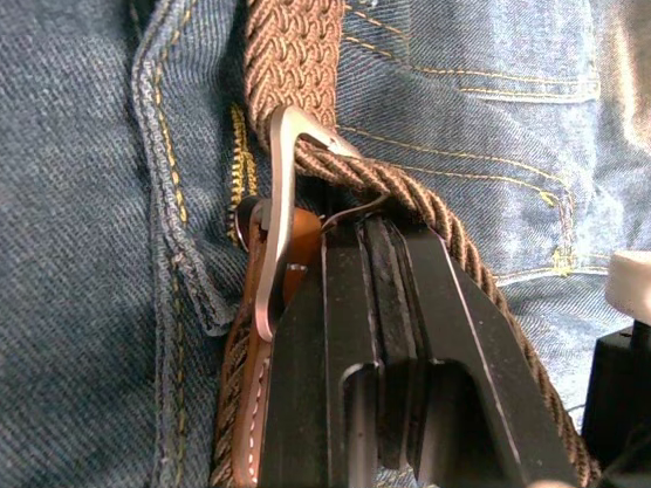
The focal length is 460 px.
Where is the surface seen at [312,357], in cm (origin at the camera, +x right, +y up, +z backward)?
(-0.2, -1.5, -6.0)

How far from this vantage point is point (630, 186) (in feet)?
0.734

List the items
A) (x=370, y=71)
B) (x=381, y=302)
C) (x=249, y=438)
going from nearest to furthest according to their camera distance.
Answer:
(x=381, y=302), (x=249, y=438), (x=370, y=71)

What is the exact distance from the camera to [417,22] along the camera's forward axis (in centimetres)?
13.9

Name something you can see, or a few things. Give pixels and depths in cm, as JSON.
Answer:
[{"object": "buckle", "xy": [288, 174], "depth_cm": 8.6}]

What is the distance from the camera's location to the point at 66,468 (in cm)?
7.9

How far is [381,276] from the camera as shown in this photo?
0.071m

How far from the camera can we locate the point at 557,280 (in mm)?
172

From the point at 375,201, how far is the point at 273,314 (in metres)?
0.029

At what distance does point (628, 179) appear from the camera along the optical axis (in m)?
0.223

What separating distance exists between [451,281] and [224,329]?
4.8cm

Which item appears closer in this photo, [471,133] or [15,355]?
[15,355]

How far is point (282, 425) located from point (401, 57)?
0.117 metres

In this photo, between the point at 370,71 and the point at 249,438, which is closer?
the point at 249,438

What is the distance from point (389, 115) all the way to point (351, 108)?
1.3 centimetres

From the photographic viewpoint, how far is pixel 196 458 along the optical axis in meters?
0.090

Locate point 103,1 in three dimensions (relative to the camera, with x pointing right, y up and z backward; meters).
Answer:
(-0.041, 0.045, -0.084)

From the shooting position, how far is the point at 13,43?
76 mm
